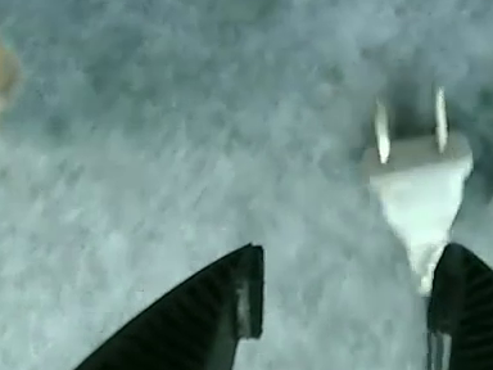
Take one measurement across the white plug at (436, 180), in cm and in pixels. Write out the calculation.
Real size ≈ 2.5 cm
Opposite edges: (380, 208), (472, 163)
Size in the image = √((472 - 380)² + (208 - 163)²) = 102 px
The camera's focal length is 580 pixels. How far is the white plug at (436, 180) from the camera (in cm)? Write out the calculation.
Depth = focal length × real size / size in the image = 580 × 2.5 / 102 = 14.2 cm
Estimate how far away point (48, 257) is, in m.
0.156
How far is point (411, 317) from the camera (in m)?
0.162
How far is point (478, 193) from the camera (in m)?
0.146
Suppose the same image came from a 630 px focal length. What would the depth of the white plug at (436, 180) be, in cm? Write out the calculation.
Depth = focal length × real size / size in the image = 630 × 2.5 / 102 = 15.4 cm
